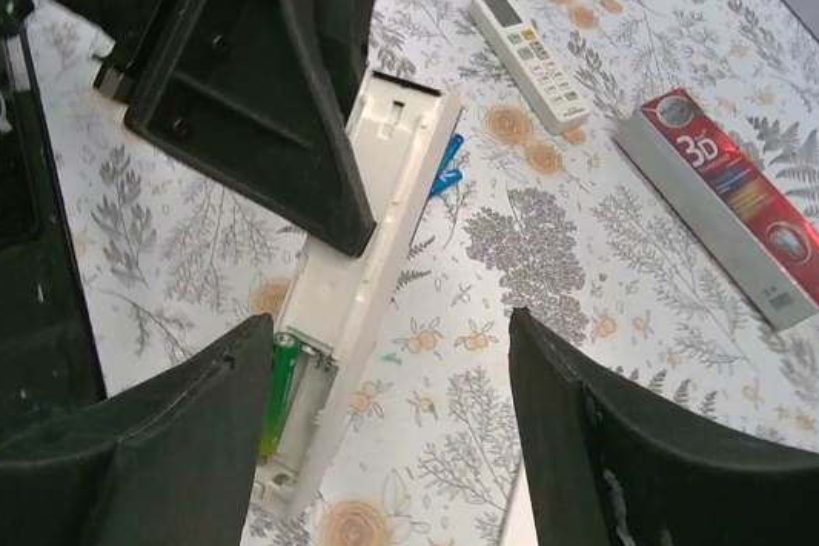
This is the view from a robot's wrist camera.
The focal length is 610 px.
Is it a move to the right to line the TCP up with the white remote control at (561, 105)? (yes/no)
Yes.
Left/right offset of the green battery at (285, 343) with respect to the end effector?
Left: 0.035 m.
Along the approach direction, how far must the gripper still advance to reach the white remote control?
Around 0.321 m.
Along the approach vector, what's the offset from the TCP to the green battery?
Around 0.022 m.
